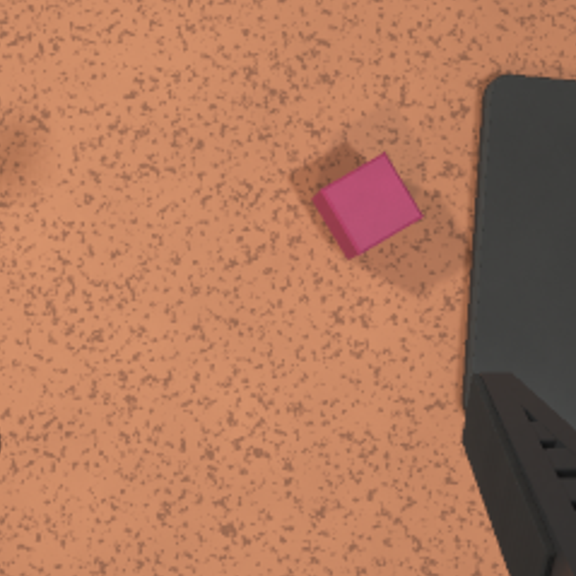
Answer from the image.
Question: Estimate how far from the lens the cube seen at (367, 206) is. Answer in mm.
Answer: About 343mm from the camera.

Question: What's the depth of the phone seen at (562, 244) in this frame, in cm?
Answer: About 37.4cm from the camera.

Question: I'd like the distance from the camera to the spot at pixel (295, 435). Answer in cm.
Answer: The spot at pixel (295, 435) sits about 36.8cm away.

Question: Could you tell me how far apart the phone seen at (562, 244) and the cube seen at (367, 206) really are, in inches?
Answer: approx 3.6in

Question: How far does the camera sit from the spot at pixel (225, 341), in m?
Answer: 0.366m or so.

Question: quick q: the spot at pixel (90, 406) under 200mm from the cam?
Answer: no

